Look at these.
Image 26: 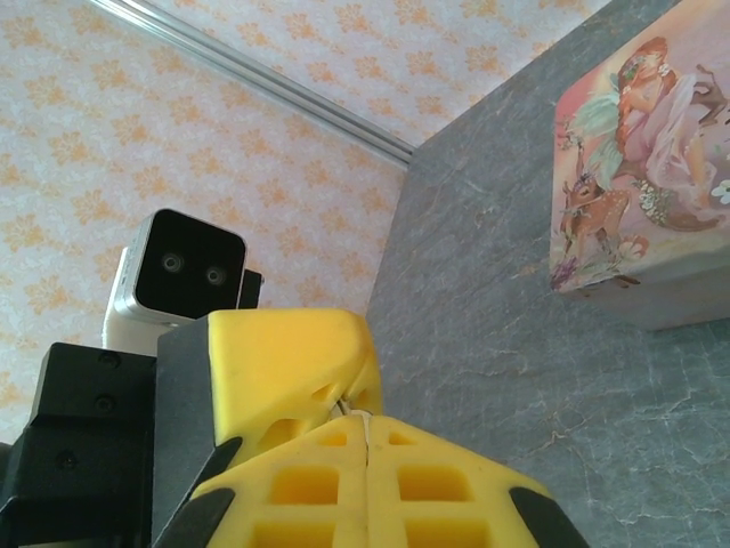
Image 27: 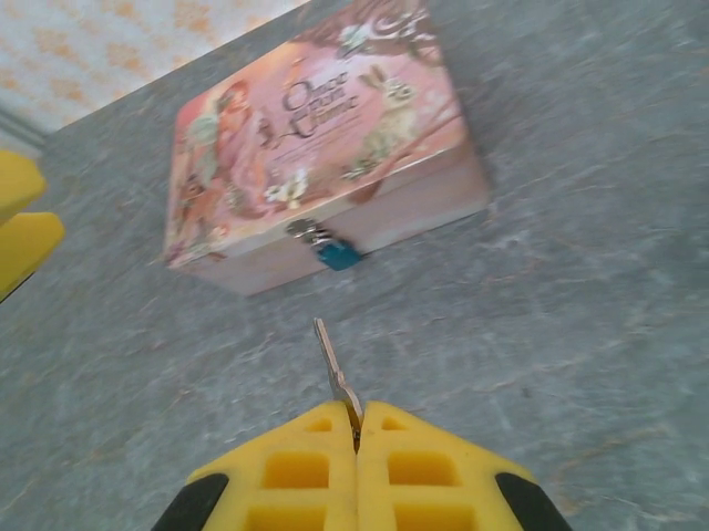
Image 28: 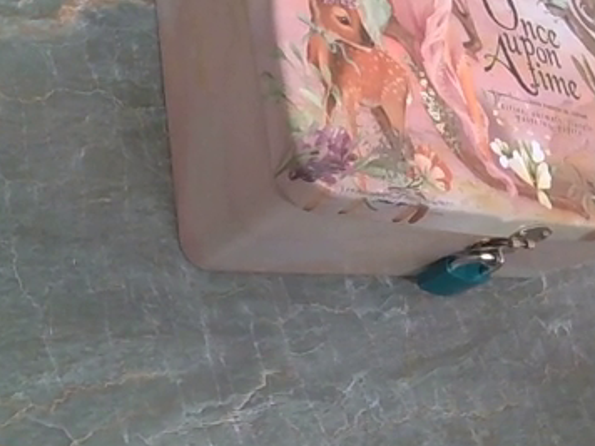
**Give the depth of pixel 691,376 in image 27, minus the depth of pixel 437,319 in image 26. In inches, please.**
-13.1 inches

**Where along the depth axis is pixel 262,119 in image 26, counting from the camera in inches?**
approximately 32.0 inches

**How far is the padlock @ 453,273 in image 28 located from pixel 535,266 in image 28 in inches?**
approximately 3.4 inches

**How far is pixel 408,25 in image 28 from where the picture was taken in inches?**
approximately 9.9 inches

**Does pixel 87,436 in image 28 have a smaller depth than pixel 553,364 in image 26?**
yep

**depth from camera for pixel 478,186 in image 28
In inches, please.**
approximately 9.5 inches

